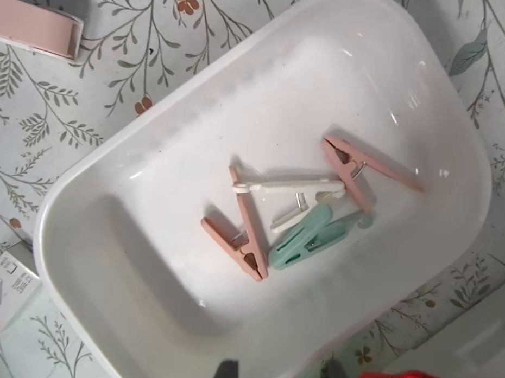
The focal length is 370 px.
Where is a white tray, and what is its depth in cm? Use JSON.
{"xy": [107, 213], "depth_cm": 25.1}
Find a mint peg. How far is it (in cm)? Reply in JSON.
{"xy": [303, 239], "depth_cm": 24.9}
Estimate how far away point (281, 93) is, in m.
0.254
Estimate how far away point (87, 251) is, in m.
0.229
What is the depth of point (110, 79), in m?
0.250
